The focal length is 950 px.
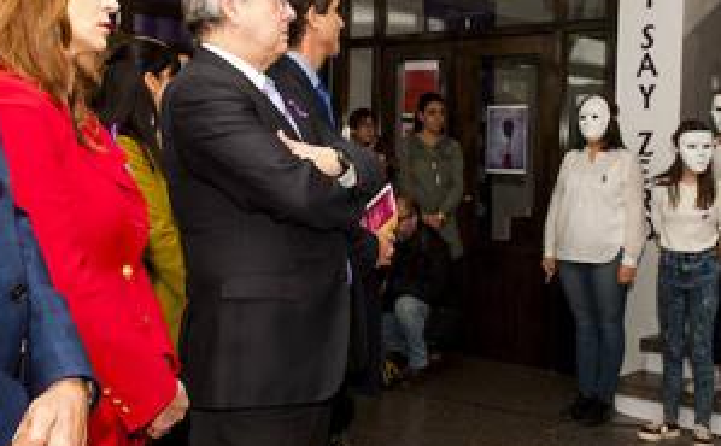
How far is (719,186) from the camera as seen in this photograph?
15.1 ft

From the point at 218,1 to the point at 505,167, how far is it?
4.51 metres

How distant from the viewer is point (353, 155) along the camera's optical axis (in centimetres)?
209

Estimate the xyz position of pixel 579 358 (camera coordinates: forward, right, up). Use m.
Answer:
(5.06, 1.15, -0.70)

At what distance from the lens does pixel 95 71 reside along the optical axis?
174 cm

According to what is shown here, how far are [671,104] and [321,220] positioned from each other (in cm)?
408

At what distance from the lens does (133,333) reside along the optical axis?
163 cm

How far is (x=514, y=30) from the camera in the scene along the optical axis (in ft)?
20.3

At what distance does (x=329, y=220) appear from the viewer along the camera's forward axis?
6.30 feet

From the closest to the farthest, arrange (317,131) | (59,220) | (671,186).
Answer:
(59,220) → (317,131) → (671,186)

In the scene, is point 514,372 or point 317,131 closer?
point 317,131

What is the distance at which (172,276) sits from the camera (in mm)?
2558

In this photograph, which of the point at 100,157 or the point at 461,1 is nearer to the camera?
the point at 100,157

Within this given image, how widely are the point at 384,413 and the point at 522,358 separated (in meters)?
1.60

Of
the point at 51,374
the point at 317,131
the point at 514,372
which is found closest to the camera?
the point at 51,374

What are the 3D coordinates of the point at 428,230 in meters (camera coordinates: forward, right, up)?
(5.72, 0.40, -0.04)

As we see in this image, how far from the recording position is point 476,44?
6396mm

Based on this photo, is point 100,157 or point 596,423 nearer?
point 100,157

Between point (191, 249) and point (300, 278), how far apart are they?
25 centimetres

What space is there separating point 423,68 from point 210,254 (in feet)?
16.2

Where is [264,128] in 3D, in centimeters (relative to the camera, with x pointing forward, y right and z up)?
(192, -20, 19)

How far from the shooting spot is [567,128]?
602cm

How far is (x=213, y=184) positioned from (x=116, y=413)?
556mm
